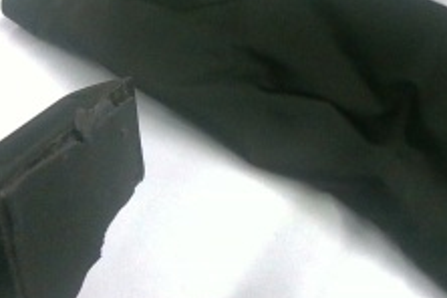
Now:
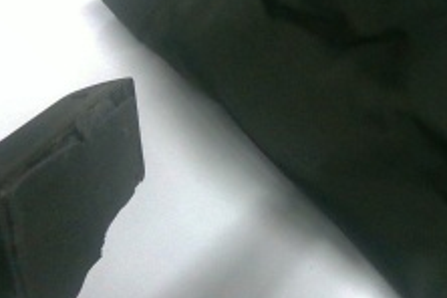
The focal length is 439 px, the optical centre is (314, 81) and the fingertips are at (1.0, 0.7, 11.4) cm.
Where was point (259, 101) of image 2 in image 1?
[128, 56]
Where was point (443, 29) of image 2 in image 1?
out of view
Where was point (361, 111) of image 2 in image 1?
[206, 50]
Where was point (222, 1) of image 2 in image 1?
out of view
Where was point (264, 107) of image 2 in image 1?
[132, 60]
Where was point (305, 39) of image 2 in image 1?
[158, 11]
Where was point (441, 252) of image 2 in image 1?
[258, 122]
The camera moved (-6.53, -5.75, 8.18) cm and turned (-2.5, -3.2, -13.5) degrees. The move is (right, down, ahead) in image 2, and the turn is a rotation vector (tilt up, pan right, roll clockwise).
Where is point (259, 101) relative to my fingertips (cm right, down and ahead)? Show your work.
In image 1: (128, 56)
Lens distortion: small
With the camera's turn undone = (128, 56) rotated by (2.5, 3.2, 13.5) degrees = (168, -2)
Shift in y = -2 - 101 = -103 px
Pixels from centre = -2 - 81 = -83 px
Depth = (focal length * move down - pixels from centre * move ahead) / shift = (439 * (-5.75) - (-83) * 8.18) / (-103) = (-2524.25 - (-678.94)) / (-103) = -1845.31 / (-103) = 17.9 cm
Right of the camera = (x - centre x) * depth / focal length = (259 - 314) * 17.9 / 439 = -2.2 cm
Down from the camera = (y - centre y) * depth / focal length = (101 - 81) * 17.9 / 439 = 0.8 cm
Offset = (right, down, depth) - fingertips = (-2.2, 0.8, 17.9) - (1.0, 0.7, 11.4) = (-3.2, 0.1, 6.5) cm
If I closed now, would that point be between the fingertips? no
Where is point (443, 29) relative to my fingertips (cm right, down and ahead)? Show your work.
In image 1: out of view, so can't triangulate
Estimated depth ~ 23.1 cm
Right of the camera = (x - centre x) * depth / focal length = (443 - 314) * 23.1 / 439 = 6.8 cm
Down from the camera = (y - centre y) * depth / focal length = (29 - 81) * 23.1 / 439 = -2.7 cm
Offset = (right, down, depth) - fingertips = (6.8, -2.7, 23.1) - (1.0, 0.7, 11.4) = (5.8, -3.4, 11.7) cm
If I closed now, would that point be between the fingertips? no
